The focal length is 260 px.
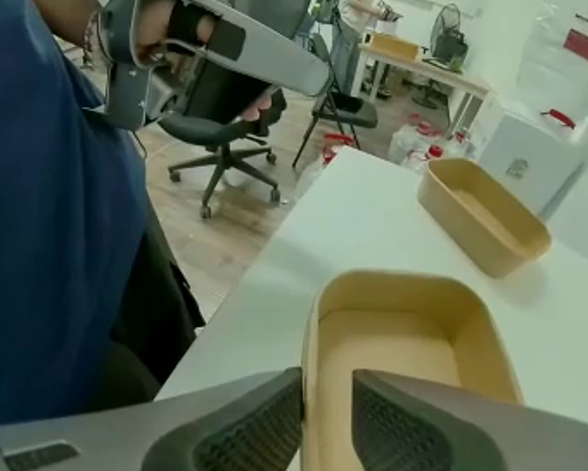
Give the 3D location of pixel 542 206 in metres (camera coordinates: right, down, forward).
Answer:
(0.775, -0.097, 0.610)

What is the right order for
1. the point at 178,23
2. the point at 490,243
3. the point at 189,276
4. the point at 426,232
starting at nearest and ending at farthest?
1. the point at 178,23
2. the point at 490,243
3. the point at 426,232
4. the point at 189,276

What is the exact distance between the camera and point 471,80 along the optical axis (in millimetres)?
1466

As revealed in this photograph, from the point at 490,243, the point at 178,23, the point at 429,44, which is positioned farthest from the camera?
the point at 429,44

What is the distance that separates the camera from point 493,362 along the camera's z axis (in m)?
0.120

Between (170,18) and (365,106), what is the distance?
5.653 feet

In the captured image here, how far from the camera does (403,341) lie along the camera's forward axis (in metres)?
0.158

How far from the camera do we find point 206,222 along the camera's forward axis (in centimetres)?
131.8

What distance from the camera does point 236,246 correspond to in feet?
4.069

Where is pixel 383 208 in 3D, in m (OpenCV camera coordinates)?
(0.103, -0.032, 0.290)

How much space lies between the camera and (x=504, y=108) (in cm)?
54.0

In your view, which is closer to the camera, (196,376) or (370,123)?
(196,376)

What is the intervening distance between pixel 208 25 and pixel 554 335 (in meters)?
0.401

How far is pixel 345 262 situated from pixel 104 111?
23.2 centimetres

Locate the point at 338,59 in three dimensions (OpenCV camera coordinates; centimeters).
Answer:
(29.5, -127.5, 166.8)

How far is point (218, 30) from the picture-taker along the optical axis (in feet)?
0.410

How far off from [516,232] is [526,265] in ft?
0.152

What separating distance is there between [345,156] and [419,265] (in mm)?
191

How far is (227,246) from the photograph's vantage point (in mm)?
1234

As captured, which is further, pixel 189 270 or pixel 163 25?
pixel 189 270

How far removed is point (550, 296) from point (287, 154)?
1.764 metres

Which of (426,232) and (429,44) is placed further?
(429,44)

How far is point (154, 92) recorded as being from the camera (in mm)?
158
